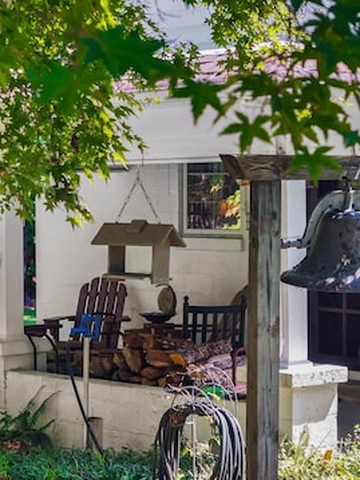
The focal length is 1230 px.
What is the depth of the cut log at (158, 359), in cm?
985.2
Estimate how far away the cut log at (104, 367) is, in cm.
1038.3
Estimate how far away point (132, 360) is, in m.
10.094
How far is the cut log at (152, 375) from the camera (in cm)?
995.3
